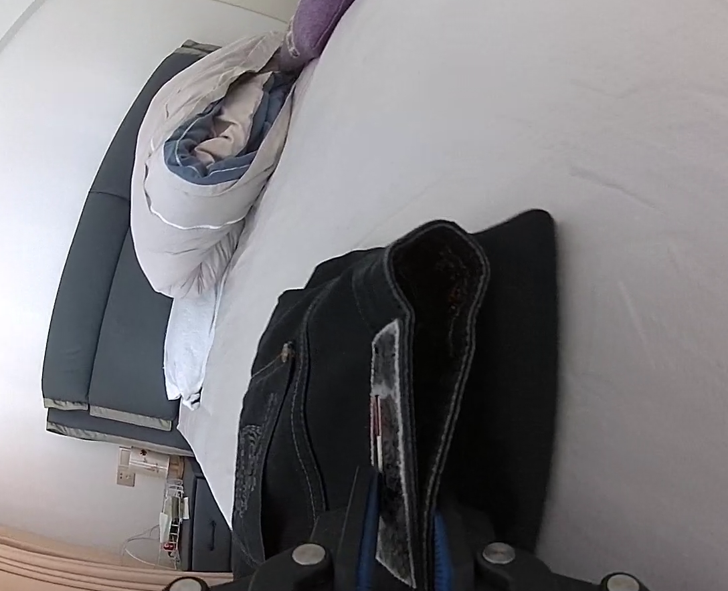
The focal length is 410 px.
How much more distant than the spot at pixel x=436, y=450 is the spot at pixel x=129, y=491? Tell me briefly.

Looks like 148.0 cm.

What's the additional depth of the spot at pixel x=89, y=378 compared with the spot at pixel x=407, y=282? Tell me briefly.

By about 119.9 cm.

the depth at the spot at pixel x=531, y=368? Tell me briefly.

Close to 12.1 cm.

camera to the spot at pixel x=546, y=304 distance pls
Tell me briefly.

Looks like 12.4 cm.

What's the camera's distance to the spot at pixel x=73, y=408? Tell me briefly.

Estimated at 133.3 cm.

